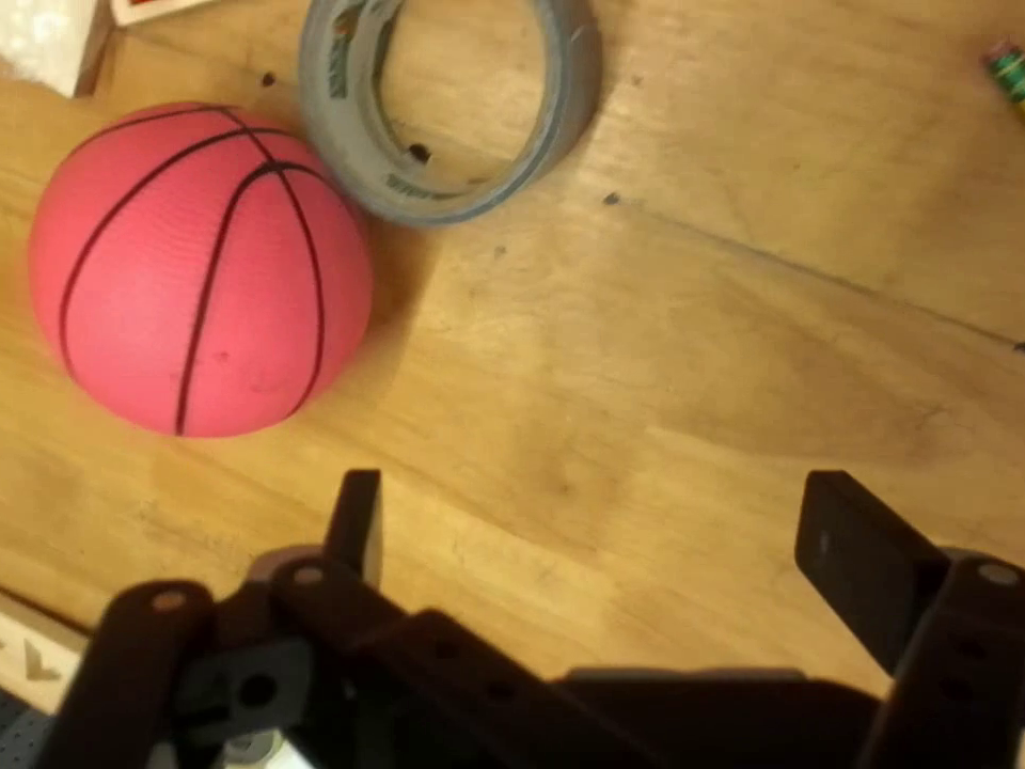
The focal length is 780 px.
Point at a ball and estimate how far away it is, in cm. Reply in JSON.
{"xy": [203, 268], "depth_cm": 24.3}
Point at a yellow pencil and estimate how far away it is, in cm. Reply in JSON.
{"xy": [1010, 65], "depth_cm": 22.4}
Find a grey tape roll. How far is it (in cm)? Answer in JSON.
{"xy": [345, 38], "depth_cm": 26.5}
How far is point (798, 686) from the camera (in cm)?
9.5
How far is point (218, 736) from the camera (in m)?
0.112
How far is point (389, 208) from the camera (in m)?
0.263
